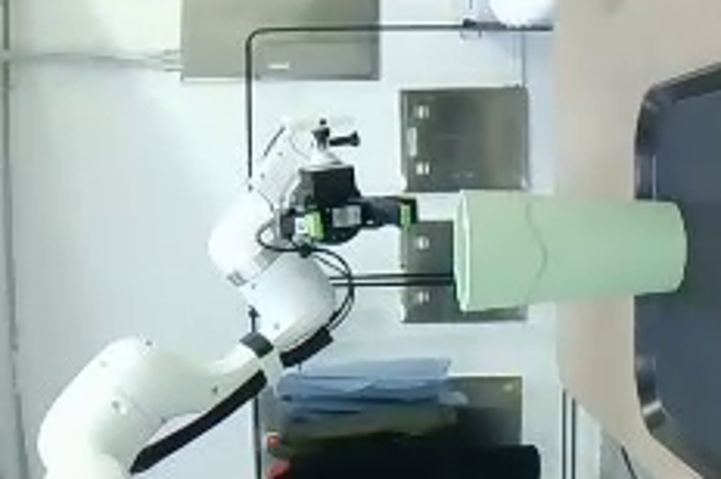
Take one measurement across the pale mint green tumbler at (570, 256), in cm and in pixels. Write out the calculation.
Real size: about 6.9 cm
Endpoints: (570, 200), (570, 300)
Size in pixels = 300 - 200 = 100 px
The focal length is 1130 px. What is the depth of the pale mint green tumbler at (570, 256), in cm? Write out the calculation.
Depth = focal length * real size / size in pixels = 1130 * 6.9 / 100 = 78.0 cm
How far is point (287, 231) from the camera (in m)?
1.243
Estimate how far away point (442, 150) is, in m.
4.435
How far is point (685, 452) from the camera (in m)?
0.766
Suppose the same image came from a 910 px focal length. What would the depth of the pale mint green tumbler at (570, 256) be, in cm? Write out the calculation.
Depth = focal length * real size / size in pixels = 910 * 6.9 / 100 = 62.8 cm
